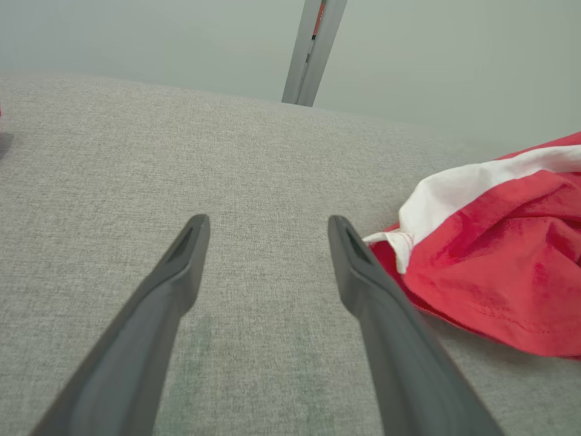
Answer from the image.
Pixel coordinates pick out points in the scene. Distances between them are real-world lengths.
The vector from the spot at pixel (48, 223) to the spot at pixel (185, 389) has a length of 11.6 cm.
From the viewpoint of this photo, the spot at pixel (185, 389) is 11.8 cm away.
In the comparison between the spot at pixel (344, 343) and the spot at pixel (277, 116), the closer to the camera is the spot at pixel (344, 343).
